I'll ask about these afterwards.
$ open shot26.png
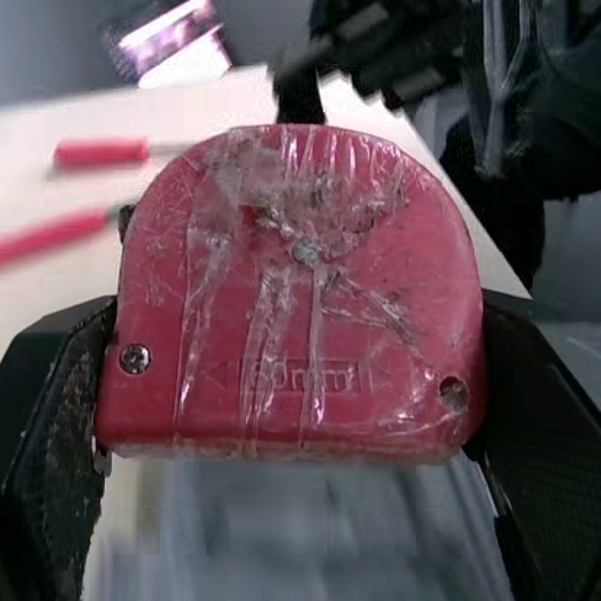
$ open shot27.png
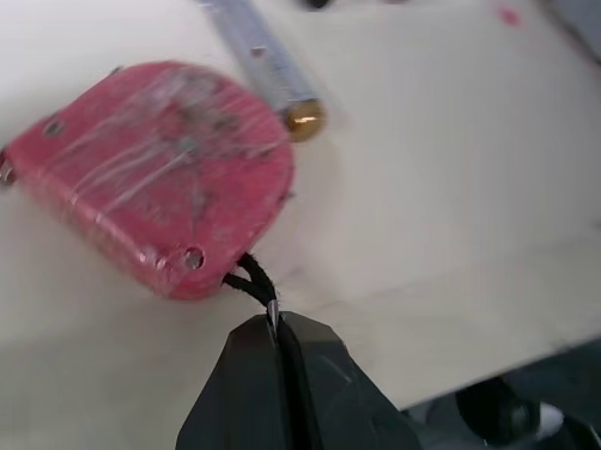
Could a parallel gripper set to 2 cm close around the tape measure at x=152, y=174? No.
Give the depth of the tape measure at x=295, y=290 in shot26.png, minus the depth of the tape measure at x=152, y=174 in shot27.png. -2 cm.
